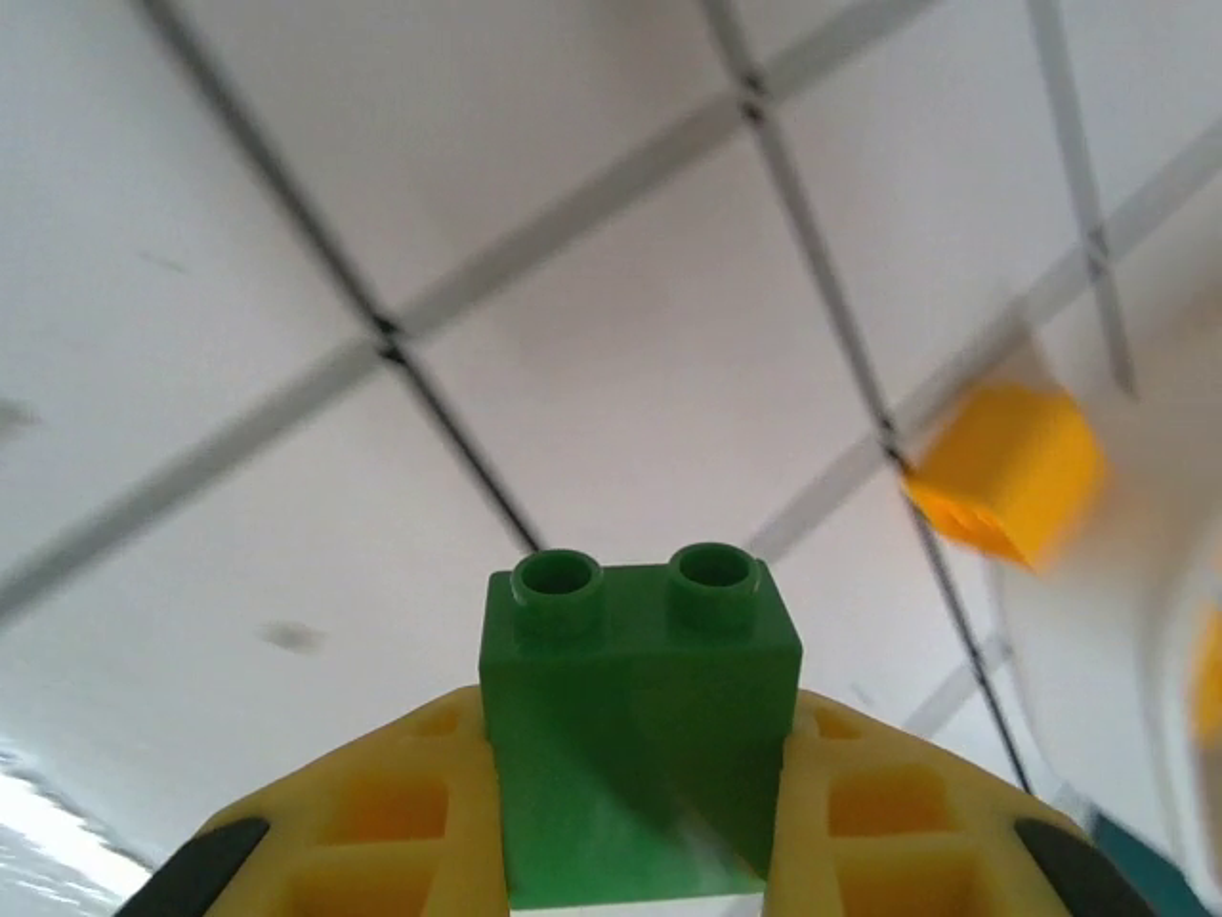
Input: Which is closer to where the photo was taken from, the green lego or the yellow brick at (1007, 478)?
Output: the green lego
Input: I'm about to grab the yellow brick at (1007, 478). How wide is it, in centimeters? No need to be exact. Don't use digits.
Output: four centimetres
